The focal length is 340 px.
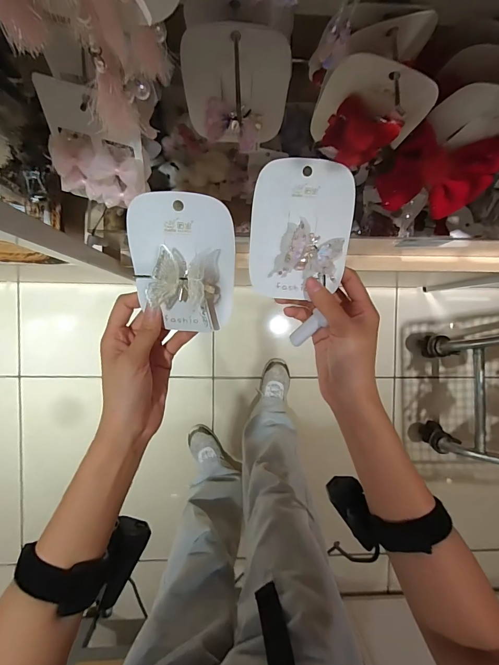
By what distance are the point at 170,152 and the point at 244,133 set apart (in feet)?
1.231

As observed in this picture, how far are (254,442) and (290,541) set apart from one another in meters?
0.386

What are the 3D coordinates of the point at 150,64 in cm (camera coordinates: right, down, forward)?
(-5.9, -15.8, 20.0)

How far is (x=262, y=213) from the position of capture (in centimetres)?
29.1

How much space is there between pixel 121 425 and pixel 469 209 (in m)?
0.757

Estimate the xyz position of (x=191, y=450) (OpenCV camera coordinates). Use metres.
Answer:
(-0.187, 0.380, 1.091)

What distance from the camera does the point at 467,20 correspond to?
259mm

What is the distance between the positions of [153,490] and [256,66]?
1128 mm

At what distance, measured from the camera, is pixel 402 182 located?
34.3 centimetres

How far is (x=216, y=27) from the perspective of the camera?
241mm

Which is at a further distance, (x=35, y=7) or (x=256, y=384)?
(x=256, y=384)

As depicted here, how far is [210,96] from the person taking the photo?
11.09 inches

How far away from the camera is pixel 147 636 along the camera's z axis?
0.510 meters

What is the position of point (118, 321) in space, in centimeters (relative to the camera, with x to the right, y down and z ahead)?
(-11.5, -1.0, 29.8)

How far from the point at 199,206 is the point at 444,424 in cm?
127.0

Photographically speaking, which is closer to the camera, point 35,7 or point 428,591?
point 35,7

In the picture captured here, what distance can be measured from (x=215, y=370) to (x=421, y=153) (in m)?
0.914

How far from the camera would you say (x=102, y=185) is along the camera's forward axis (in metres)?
0.282

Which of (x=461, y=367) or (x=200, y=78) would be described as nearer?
(x=200, y=78)

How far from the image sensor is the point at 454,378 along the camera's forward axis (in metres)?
1.219

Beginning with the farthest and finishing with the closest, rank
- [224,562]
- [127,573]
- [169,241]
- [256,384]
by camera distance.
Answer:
[256,384] → [224,562] → [127,573] → [169,241]

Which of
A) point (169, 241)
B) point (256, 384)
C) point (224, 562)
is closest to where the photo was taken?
point (169, 241)

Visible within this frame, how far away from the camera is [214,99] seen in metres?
0.285
